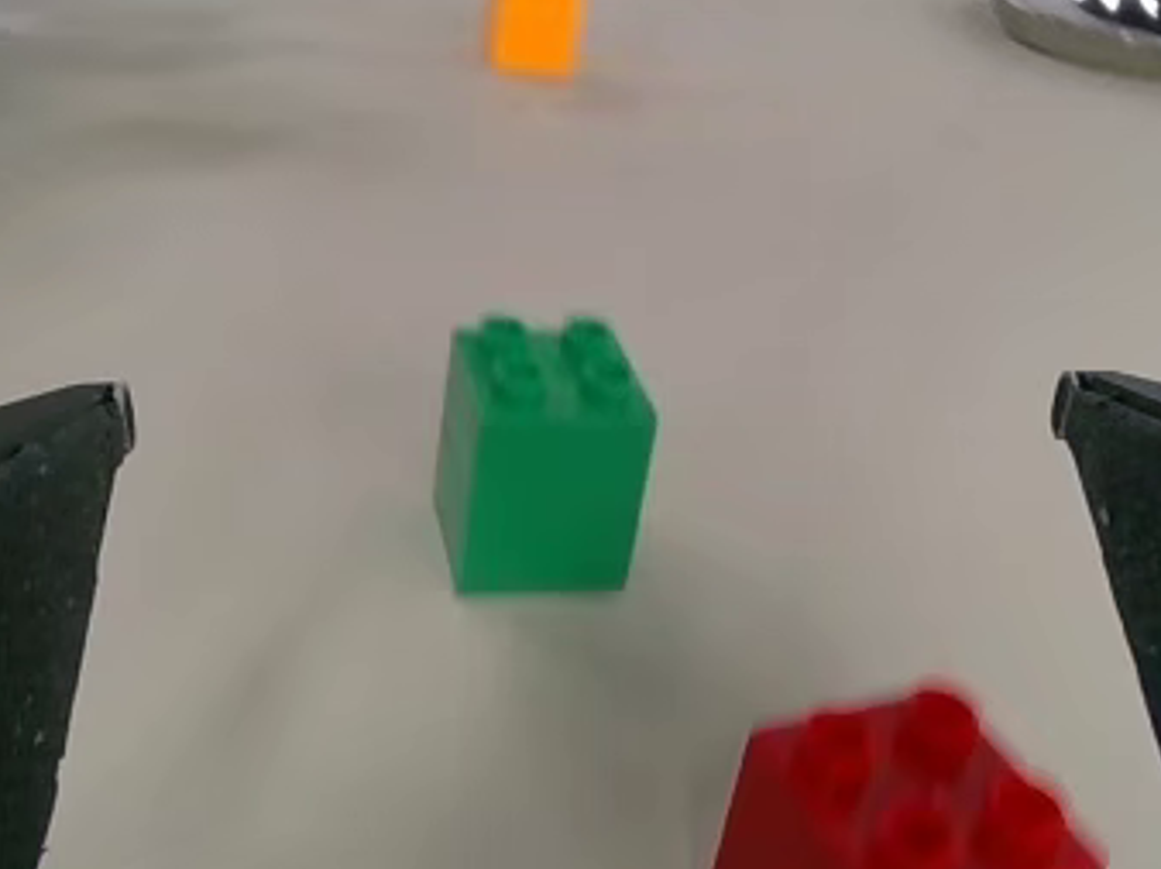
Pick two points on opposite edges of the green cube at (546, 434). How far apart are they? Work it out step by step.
True size ≈ 4.9 cm
Opposite edges: (546, 328), (546, 592)
Size in the image = 592 - 328 = 264 px
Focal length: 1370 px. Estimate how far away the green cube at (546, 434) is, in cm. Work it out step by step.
Depth = focal length · true size / size in the image = 1370 · 4.9 / 264 = 25.4 cm
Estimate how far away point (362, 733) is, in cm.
21.1
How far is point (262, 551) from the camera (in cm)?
24.9
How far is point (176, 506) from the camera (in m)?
0.257
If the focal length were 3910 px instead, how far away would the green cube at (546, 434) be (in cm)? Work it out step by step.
Depth = focal length · true size / size in the image = 3910 · 4.9 / 264 = 72.6 cm
